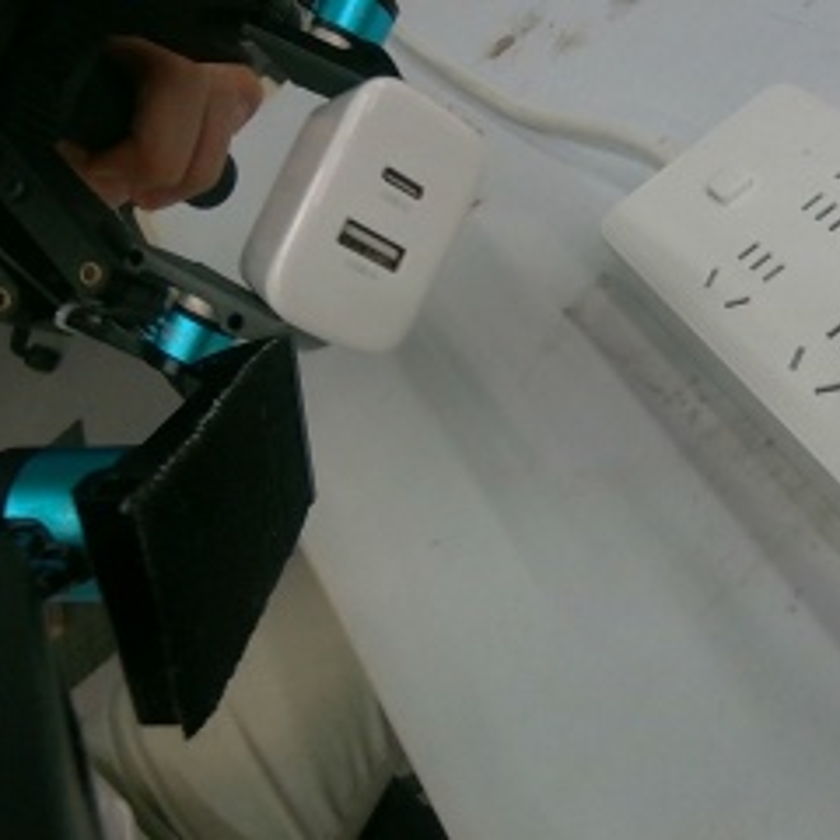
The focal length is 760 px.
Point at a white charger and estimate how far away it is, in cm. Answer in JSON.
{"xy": [365, 211], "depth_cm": 14.2}
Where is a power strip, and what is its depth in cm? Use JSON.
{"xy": [806, 246], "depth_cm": 23.3}
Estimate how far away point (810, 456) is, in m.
0.208
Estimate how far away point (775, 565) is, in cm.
22.2
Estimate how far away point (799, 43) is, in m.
0.316
